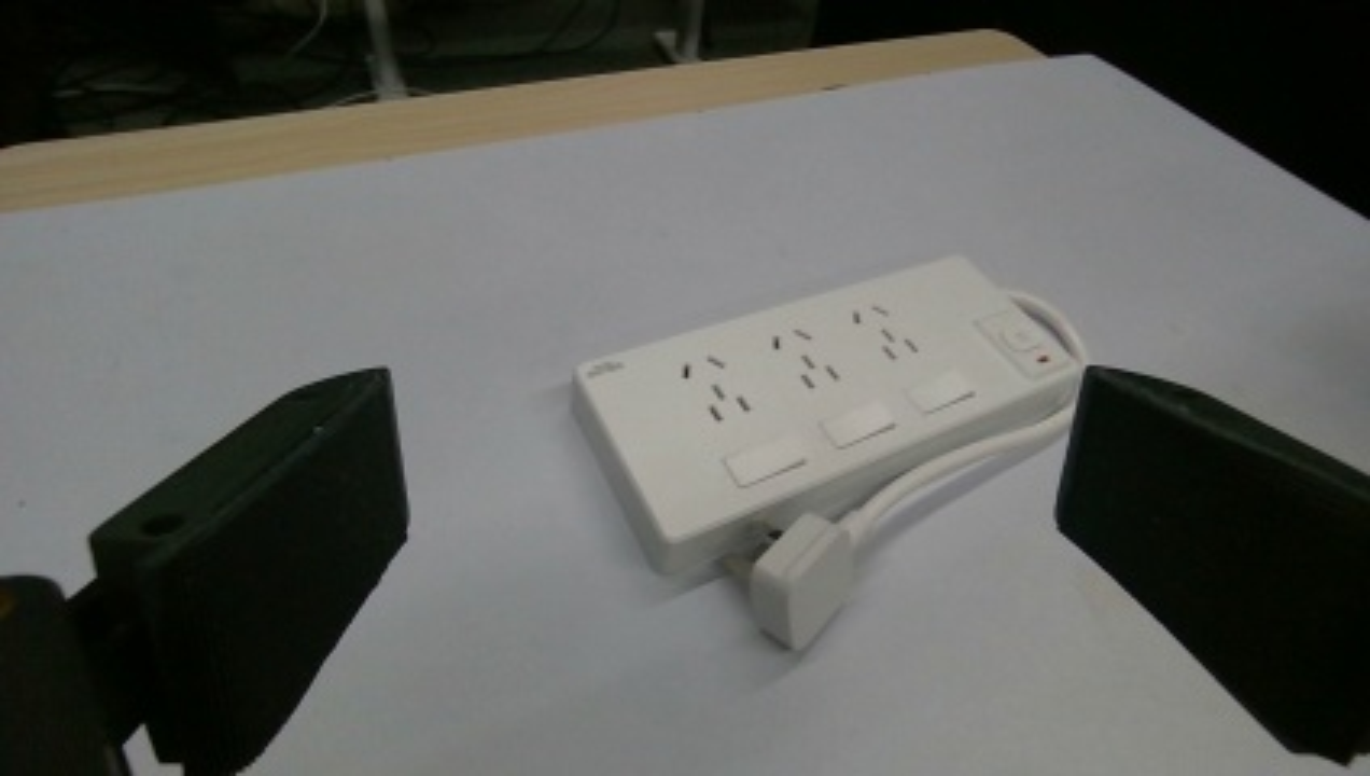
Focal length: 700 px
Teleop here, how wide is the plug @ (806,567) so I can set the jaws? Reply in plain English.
It's about 1.7 inches across.
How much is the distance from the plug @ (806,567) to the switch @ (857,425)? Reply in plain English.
I get 2.9 inches.
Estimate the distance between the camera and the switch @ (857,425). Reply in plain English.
10.8 inches.
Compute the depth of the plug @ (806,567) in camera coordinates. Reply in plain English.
Looks like 8.8 inches.
